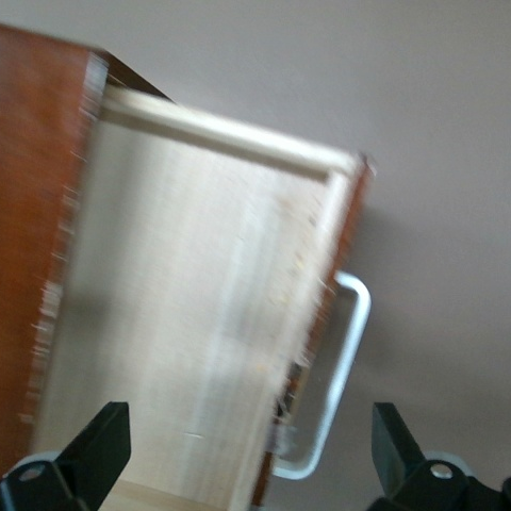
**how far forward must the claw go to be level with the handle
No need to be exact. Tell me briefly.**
That'd be 146 millimeters.

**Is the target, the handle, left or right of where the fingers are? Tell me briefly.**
Pretty sure it's right.

